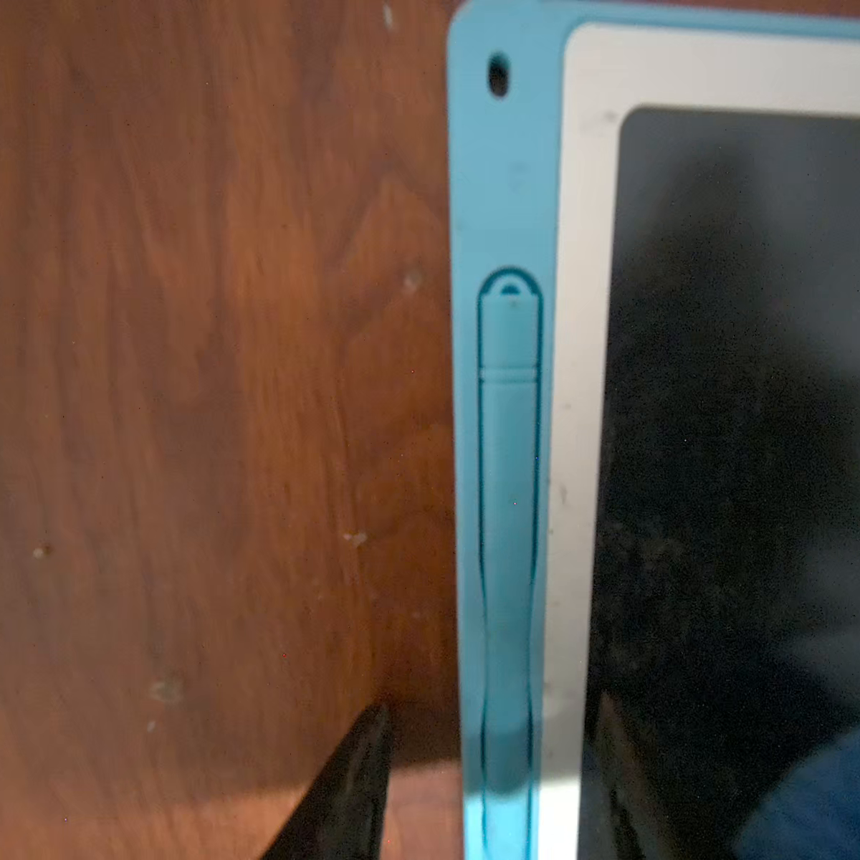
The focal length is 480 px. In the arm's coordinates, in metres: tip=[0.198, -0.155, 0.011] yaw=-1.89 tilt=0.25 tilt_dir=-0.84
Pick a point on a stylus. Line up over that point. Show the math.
Stylus: at (508, 519)
Spot straight below the gripper: (497, 716)
Offset right in the picture ≈ 0.002 m
Offset up in the picture ≈ 0.040 m
Picture right, in the arm's axes = (cos(yaw), sin(yaw)) = (cos(-1.89), sin(-1.89)) = (-0.314, -0.949)
Picture up, in the arm's axes = (-sin(yaw), cos(yaw)) = (0.949, -0.314)
Move = offset right × picture right + offset up × picture up = 0.002 × (-0.314, -0.949) + 0.040 × (0.949, -0.314) = (0.037, -0.014) m
New position = tip + move = (0.198, -0.155) + (0.037, -0.014) = (0.235, -0.169) m
Length of the move = √(0.037² + (-0.014)²) = 0.040 m
Lined up before the move (within 0.02 m)? 0.040 ≥ 0.02, so no
